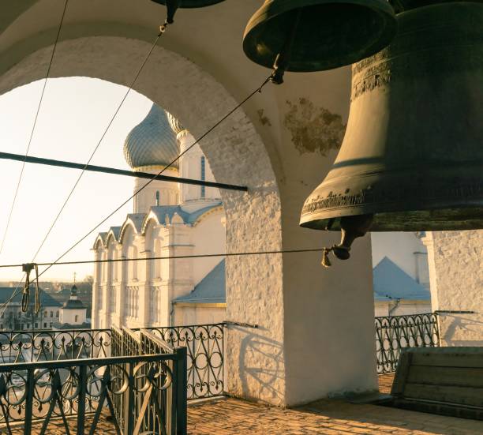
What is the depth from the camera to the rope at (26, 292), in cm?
356.1
